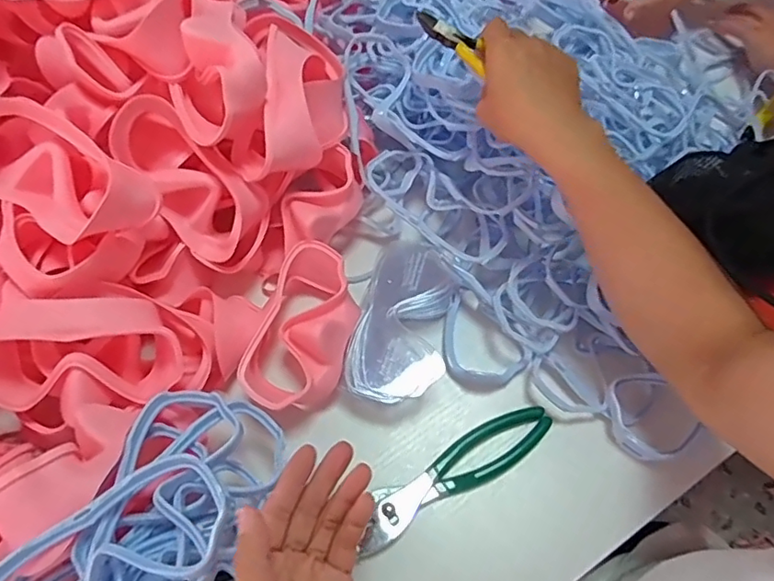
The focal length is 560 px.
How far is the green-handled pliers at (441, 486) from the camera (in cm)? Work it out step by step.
Opposite edges: (359, 544), (552, 420)
True span across the line of sight ≈ 18.6 cm
Span in pixels = √((552 − 359)² + (544 − 420)²) = 229 px
Distance from the camera = focal length × true span ÷ span in pixels = 560 × 18.6 ÷ 229 = 45.5 cm
